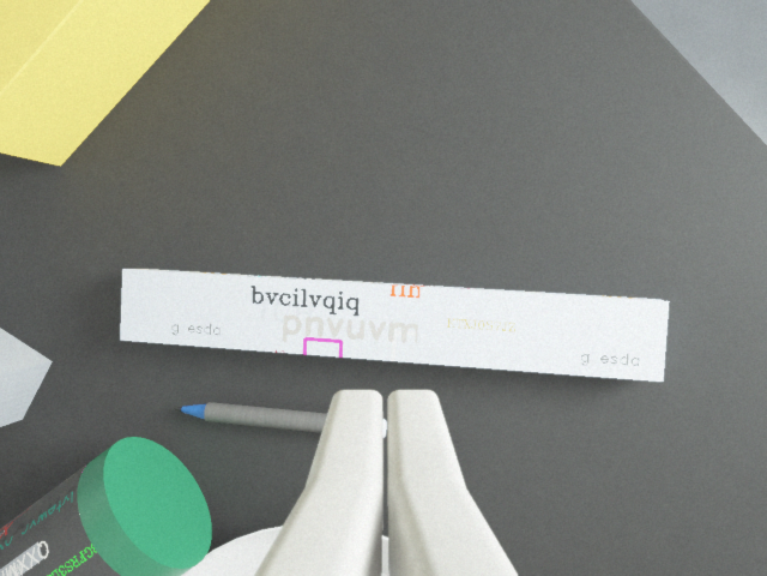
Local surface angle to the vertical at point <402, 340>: 90°
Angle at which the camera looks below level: 81°
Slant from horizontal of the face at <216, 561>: 40°
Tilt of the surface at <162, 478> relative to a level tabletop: 90°
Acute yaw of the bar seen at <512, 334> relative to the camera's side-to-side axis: 3°
